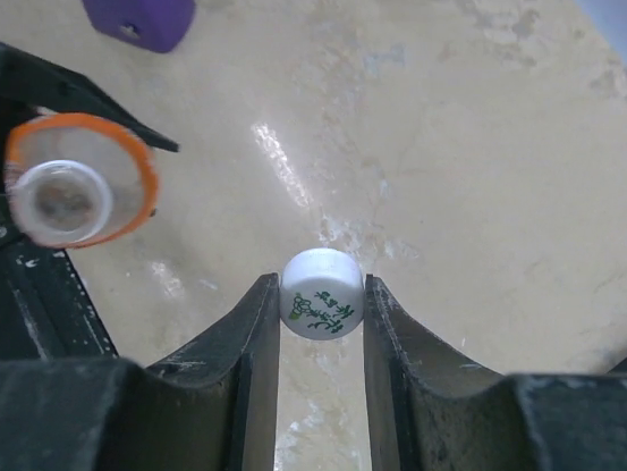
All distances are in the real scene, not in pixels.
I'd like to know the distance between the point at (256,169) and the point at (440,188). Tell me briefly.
Just about 215 mm.
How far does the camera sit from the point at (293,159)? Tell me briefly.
Roughly 523 mm from the viewpoint.
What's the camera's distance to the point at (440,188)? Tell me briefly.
I'd say 516 mm.
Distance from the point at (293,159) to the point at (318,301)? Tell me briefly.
I'd say 407 mm.
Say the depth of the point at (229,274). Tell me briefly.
I'd estimate 497 mm.
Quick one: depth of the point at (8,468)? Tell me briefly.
About 31 mm from the camera.
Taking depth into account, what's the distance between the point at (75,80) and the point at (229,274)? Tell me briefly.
~277 mm
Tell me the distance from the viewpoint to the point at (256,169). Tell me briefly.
About 521 mm from the camera.
